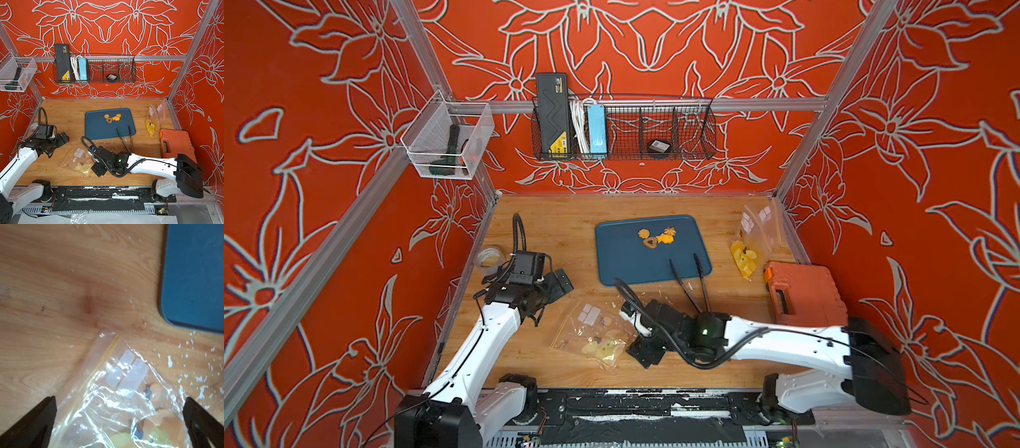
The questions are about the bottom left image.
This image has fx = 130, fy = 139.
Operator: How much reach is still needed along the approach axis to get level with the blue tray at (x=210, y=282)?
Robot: 188 millimeters
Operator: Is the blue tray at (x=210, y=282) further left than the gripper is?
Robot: No
